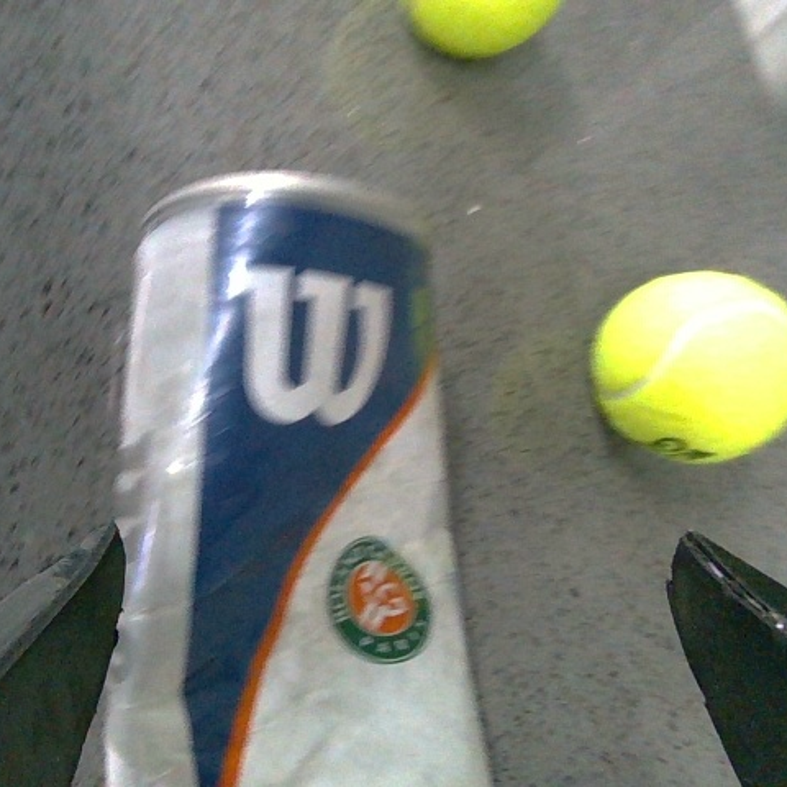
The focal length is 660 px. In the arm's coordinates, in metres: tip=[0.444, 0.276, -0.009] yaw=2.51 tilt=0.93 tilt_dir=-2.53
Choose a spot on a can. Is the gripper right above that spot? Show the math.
Can: pixel (289, 655)
Spot straight below the gripper: (291, 568)
Error right in the picture ~ 0.002 m
Error up in the picture ~ -0.017 m
Picture right, in the arm's axes = (cos(yaw), sin(yaw)) = (cos(2.51), sin(2.51)) = (-0.807, 0.590)
Picture up, in the arm's axes = (-sin(yaw), cos(yaw)) = (-0.590, -0.807)
Move = error right * picture right + error up * picture up = 0.002 * (-0.807, 0.590) + (-0.017) * (-0.590, -0.807) = (0.008, 0.015) m
Goal = tip + move = (0.444, 0.276) + (0.008, 0.015) = (0.452, 0.291) m
Distance to move = sqrt(0.008**2 + 0.015**2) = 0.017 m
Lined up (within 0.02 m)? 0.017 < 0.02, so yes
